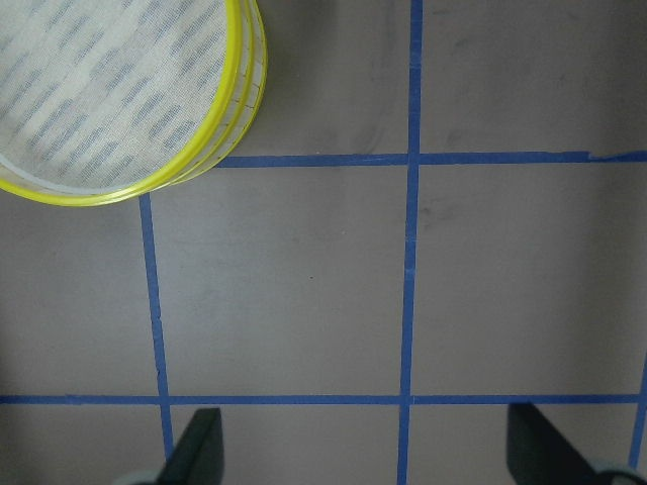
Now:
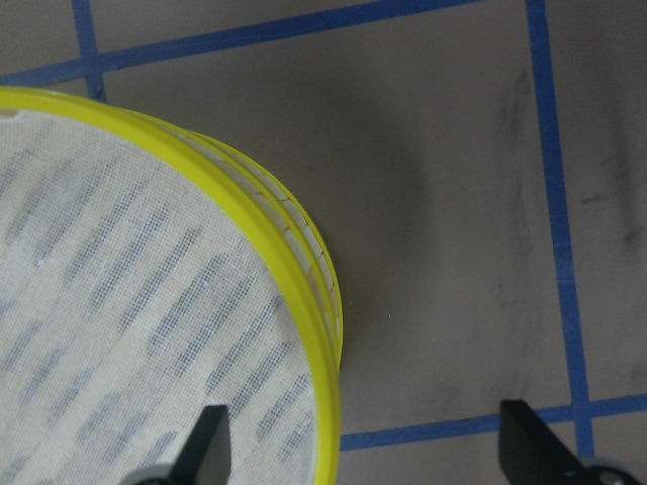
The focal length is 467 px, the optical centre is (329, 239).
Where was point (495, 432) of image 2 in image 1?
[357, 166]
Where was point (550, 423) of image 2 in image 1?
[392, 165]
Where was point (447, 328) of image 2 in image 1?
[334, 89]
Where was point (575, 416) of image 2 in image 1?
[409, 162]
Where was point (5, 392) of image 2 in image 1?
[49, 39]
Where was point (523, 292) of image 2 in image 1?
[386, 71]
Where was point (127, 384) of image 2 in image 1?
[124, 43]
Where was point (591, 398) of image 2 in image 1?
[421, 151]
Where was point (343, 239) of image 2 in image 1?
[273, 16]
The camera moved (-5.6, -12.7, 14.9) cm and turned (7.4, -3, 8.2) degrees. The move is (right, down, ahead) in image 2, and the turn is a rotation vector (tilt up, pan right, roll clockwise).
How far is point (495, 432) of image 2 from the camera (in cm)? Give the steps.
Same point in image 1: (357, 166)
Lens distortion: small
With the camera's turn undone = (357, 166) rotated by (-7.4, 3, -8.2) degrees = (375, 222)
Parallax in y = 222 - 432 = -210 px
Pixels from centre = 222 - 239 = -17 px
Depth = (focal length * move down - pixels from centre * move ahead) / parallax = (467 * (-12.7) - (-17) * 14.9) / (-210) = (-5930.9 - (-253.3)) / (-210) = -5677.6 / (-210) = 27.0 cm
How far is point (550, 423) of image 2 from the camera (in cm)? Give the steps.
Same point in image 1: (392, 165)
Lens distortion: small
With the camera's turn undone = (392, 165) rotated by (-7.4, 3, -8.2) degrees = (409, 216)
Parallax in y = 216 - 423 = -207 px
Pixels from centre = 216 - 239 = -23 px
Depth = (focal length * move down - pixels from centre * move ahead) / parallax = (467 * (-12.7) - (-23) * 14.9) / (-207) = (-5930.9 - (-342.7)) / (-207) = -5588.2 / (-207) = 27.0 cm
